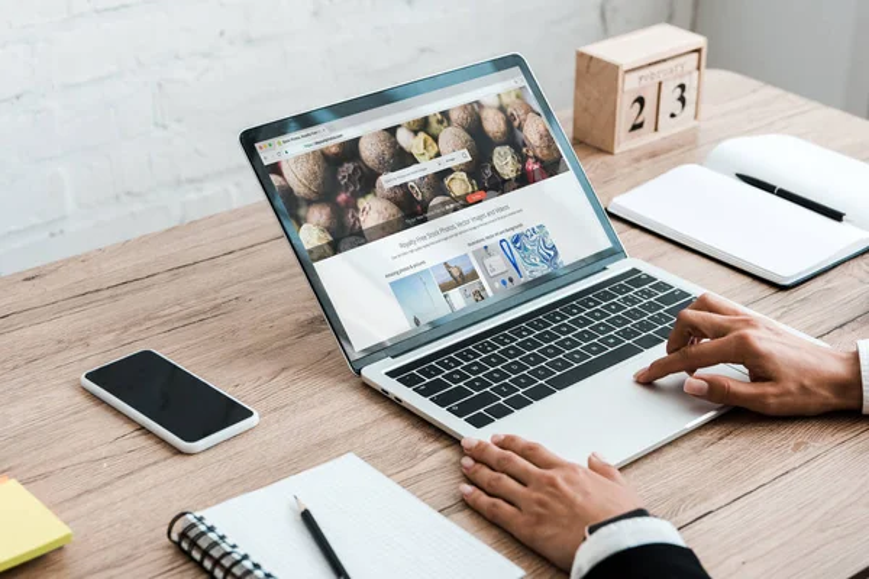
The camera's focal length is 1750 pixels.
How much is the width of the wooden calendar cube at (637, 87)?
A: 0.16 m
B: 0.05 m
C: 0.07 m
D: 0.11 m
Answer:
D
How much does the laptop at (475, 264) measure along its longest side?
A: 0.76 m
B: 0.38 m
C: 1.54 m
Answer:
B
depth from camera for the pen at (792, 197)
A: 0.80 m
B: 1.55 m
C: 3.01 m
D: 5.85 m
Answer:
B
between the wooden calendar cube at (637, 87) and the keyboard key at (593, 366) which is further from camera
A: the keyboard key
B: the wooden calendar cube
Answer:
B
